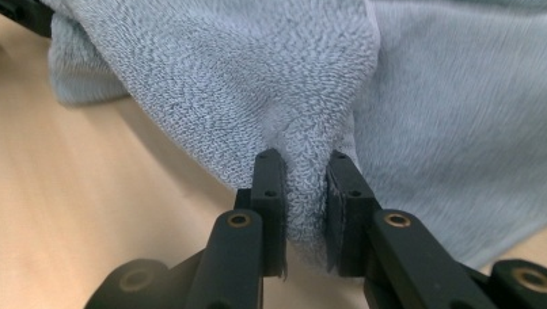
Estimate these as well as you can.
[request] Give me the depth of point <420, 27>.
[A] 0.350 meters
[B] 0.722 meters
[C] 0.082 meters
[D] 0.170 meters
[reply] D
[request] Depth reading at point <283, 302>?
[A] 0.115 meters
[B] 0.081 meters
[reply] A
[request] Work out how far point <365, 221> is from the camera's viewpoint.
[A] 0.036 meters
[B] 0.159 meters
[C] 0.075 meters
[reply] C
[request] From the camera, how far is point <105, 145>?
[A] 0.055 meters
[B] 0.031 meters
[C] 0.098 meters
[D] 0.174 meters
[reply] D
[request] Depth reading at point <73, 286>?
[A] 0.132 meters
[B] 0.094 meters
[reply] A
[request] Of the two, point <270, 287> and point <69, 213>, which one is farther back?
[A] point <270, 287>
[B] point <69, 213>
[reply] B
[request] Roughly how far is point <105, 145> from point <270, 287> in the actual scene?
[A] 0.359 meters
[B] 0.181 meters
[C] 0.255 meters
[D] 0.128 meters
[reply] D
